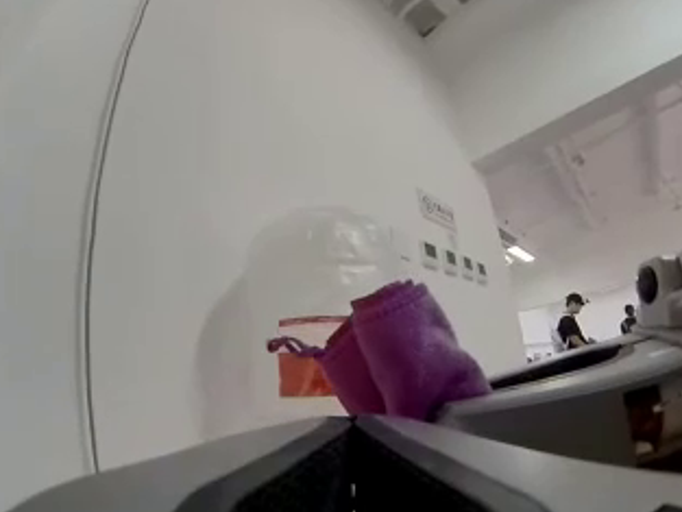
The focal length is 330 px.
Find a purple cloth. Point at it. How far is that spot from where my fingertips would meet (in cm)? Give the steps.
Where the fingertips would meet: at (371, 398), depth ≈ 11.0 cm
Purple cloth: at (419, 367), depth ≈ 13.0 cm
Forward = object depth - fingertip depth = 13.0 - 11.0 = 2.0 cm
Right of the fingertips ≈ 2.1 cm
Down from the fingertips ≈ -0.3 cm
Total distance = √(forward² + right² + down²) = √(2.0² + 2.1² + (-0.3)²) = 2.9 cm
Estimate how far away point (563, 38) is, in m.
1.486
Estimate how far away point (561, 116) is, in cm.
147.0
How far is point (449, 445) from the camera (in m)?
0.080
